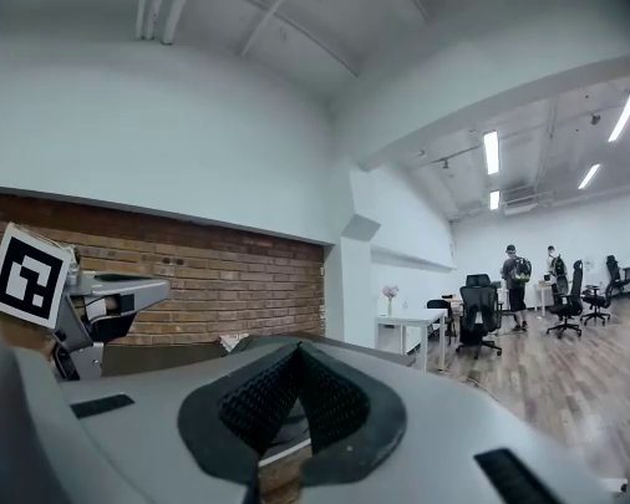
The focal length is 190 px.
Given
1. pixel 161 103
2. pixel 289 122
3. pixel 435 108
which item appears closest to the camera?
pixel 161 103

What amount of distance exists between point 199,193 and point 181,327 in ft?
2.357

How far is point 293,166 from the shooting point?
4.369 ft

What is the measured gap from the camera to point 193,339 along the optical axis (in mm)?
839

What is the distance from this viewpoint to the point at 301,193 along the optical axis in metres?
1.349

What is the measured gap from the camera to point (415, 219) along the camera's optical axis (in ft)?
9.499

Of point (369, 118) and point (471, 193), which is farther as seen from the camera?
point (471, 193)

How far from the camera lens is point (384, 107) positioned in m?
1.328

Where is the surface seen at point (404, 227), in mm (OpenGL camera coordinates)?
(1237, 342, -2496)

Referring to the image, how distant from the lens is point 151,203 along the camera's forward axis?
0.691 m

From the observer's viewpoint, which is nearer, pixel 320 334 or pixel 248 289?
pixel 248 289

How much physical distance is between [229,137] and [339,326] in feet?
5.008

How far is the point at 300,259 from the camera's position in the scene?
1412 millimetres

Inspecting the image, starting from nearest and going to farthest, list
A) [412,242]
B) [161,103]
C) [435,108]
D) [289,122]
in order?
[161,103] → [435,108] → [289,122] → [412,242]

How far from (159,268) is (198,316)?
33.0 cm

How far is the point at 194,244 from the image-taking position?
92.6cm

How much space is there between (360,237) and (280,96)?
1452 millimetres

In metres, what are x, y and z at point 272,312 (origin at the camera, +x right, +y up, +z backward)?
(-0.278, -0.402, -1.183)

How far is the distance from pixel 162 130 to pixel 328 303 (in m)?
1.615

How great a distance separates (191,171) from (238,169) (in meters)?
0.283

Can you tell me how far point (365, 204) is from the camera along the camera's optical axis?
1.497 metres

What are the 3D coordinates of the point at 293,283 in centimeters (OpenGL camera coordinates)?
(-15.5, -22.5, -133.5)
